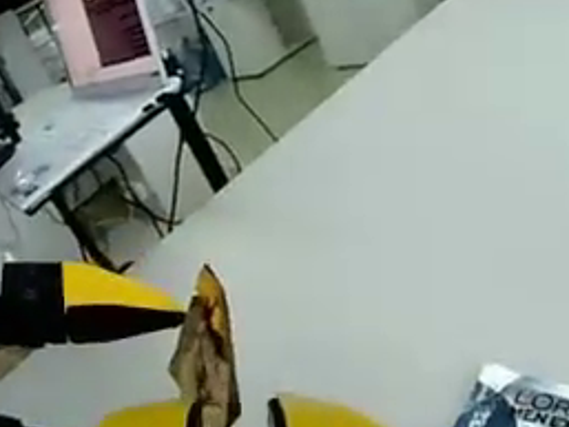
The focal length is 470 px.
The range from the camera to the white table at pixel [530, 169] is 14.9 in.
The point at [100, 288] and the white table at pixel [530, 169] are 14.5 in apart.
The range from the camera to the point at [547, 45] is 22.2 in.
The point at [335, 284] has a depth from the camera of 14.6 in.
From the camera's viewpoint, the farther of the point at [370, 290] and the point at [100, 288] is the point at [370, 290].
The camera sees the point at [441, 257] at a depth of 13.6 in.
Along the camera's viewing axis, the point at [118, 251] is 81.5 in out.
